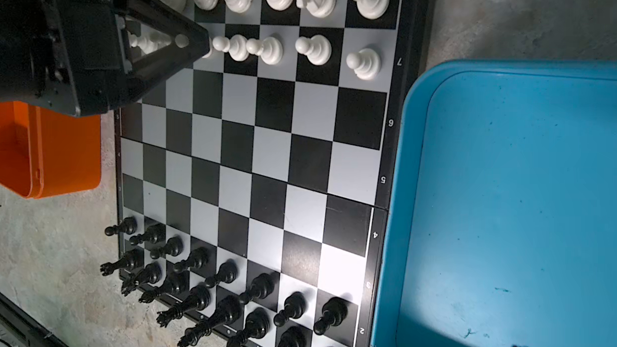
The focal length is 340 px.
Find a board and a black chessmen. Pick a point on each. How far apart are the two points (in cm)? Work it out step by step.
Board: at (257, 149), depth ≈ 24.1 cm
Black chessmen: at (333, 309), depth ≈ 22.4 cm
Offset in the image plane ≈ 11.5 cm
Depth offset = 24.1 - 22.4 = 1.7 cm
Distance = √(offset in the image plane² + depth offset²) = √(11.5² + 1.7²) = 11.6 cm
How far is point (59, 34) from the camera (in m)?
0.144
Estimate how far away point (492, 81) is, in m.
0.179
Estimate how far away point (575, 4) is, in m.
0.161
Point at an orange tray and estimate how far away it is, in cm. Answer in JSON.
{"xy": [34, 149], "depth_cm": 30.9}
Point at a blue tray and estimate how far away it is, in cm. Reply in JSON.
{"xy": [596, 218], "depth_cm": 16.7}
